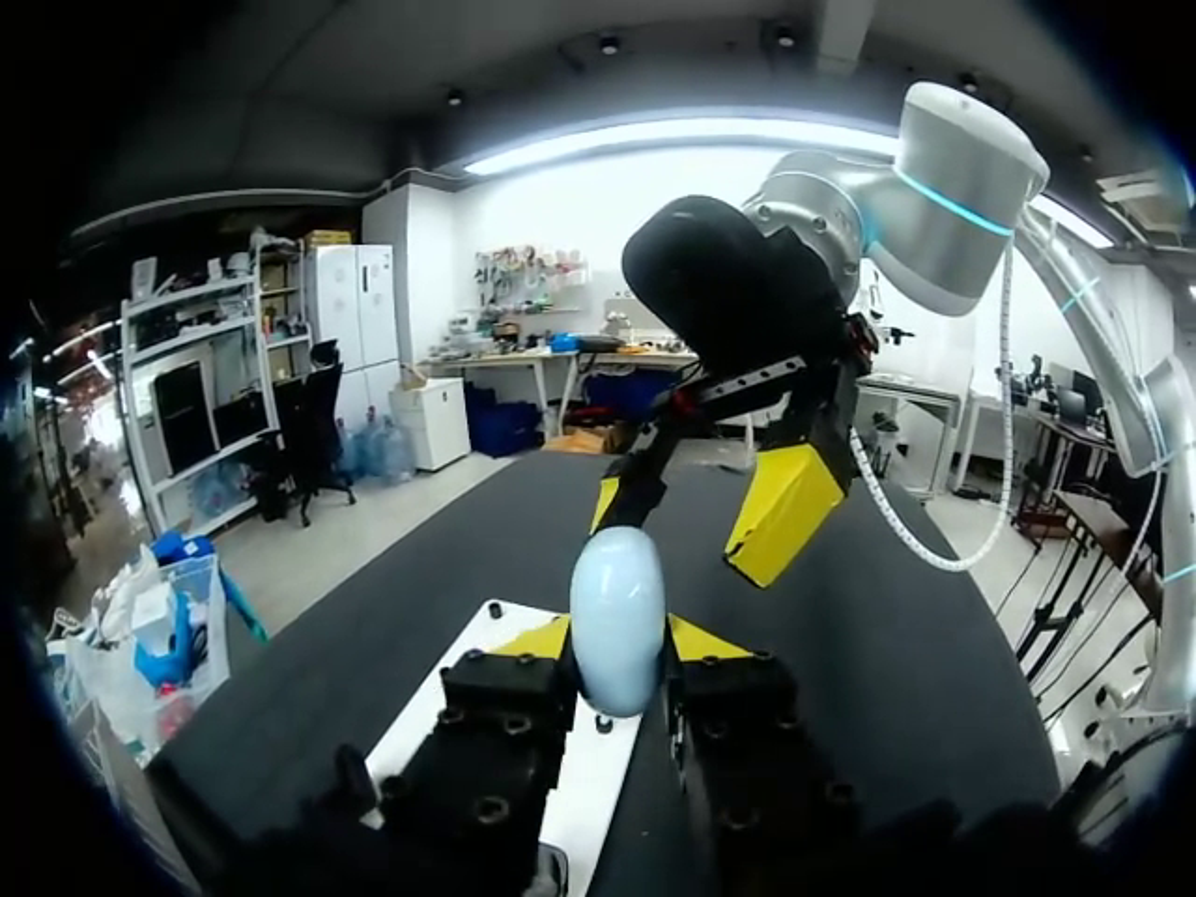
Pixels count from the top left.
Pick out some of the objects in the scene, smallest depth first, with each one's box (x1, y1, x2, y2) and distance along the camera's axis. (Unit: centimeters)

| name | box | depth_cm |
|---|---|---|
| black office chair | [275, 363, 355, 527] | 204.6 |
| white refrigerator | [305, 245, 400, 432] | 238.3 |
| plastic water bottle | [376, 415, 415, 486] | 238.7 |
| white cabinet | [391, 377, 471, 471] | 247.9 |
| cardboard box | [544, 428, 607, 454] | 252.3 |
| white cabinet | [357, 245, 398, 366] | 254.2 |

